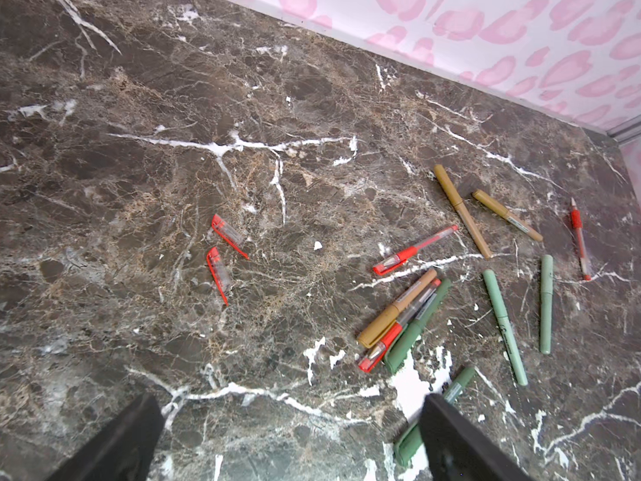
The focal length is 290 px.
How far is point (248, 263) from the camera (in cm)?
28.9
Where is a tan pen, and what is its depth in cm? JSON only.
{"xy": [440, 172], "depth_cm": 40.2}
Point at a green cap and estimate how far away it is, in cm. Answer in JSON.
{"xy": [394, 358], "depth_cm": 30.6}
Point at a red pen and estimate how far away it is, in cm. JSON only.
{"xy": [576, 212], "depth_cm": 49.6}
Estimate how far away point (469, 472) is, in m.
0.069
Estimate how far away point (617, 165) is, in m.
0.608
